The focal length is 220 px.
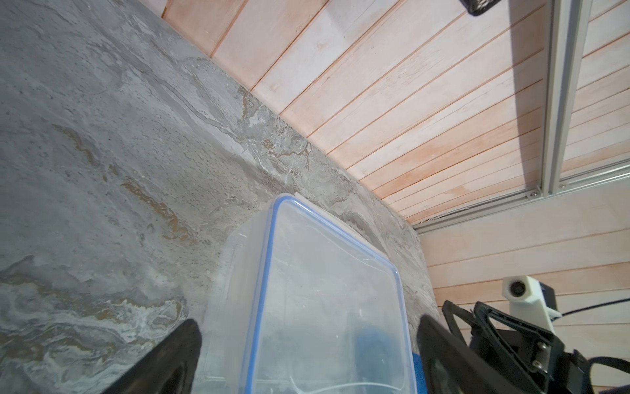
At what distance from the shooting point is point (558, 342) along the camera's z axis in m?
0.216

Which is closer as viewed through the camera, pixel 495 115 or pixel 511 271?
pixel 495 115

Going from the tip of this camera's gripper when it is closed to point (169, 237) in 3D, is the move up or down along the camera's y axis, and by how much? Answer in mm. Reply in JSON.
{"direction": "up", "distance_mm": 22}

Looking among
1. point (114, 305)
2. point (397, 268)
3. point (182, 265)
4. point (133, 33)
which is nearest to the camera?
point (114, 305)

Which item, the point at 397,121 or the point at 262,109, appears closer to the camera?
the point at 262,109

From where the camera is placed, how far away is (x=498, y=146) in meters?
0.530

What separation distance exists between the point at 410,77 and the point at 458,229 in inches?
23.85

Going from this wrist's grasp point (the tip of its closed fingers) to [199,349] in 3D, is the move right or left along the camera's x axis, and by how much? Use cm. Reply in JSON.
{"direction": "left", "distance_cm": 4.5}

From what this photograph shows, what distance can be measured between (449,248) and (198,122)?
0.845 m

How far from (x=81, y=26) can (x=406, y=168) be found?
601 millimetres

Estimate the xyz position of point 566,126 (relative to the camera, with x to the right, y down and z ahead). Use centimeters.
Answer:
(48.9, -13.4, 41.9)

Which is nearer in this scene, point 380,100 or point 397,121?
point 380,100

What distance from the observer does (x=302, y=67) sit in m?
0.346

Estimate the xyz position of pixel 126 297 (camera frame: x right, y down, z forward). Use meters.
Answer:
(-0.130, 0.064, 0.156)

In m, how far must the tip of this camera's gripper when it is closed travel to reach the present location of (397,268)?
0.514

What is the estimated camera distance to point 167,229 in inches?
7.50

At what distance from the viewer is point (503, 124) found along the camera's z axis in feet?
1.571

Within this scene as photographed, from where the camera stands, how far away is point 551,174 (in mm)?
552

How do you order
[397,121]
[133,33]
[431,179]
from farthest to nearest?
[431,179], [397,121], [133,33]

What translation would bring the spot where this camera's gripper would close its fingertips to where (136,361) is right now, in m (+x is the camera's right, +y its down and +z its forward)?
(-0.118, 0.051, 0.054)

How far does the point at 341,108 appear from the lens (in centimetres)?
41.5

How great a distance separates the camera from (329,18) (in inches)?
11.66

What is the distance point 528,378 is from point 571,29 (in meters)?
0.393

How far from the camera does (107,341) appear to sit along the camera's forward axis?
142 millimetres

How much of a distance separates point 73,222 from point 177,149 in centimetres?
9.9

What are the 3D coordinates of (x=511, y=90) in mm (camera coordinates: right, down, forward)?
(380, -195, 413)

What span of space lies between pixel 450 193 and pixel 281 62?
63.1 cm
